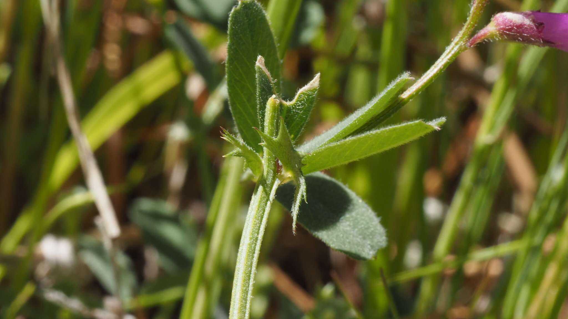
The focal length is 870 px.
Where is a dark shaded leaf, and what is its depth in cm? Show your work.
Location: (337, 217)
Edges: (288, 183), (382, 247)
Size in pixels = √((382 − 288)² + (247 − 183)²) = 114 px
True size ≈ 1.1 cm
Depth = focal length × true size / size in pixels = 870 × 1.1 / 114 = 8.4 cm
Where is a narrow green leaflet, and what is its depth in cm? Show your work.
Location: (367, 144)
Edges: (301, 168), (444, 120)
Size in pixels = √((444 − 301)² + (168 − 120)²) = 151 px
True size ≈ 1.4 cm
Depth = focal length × true size / size in pixels = 870 × 1.4 / 151 = 8.1 cm
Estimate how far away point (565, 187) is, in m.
0.118
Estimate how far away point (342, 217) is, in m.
0.087
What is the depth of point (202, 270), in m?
0.109
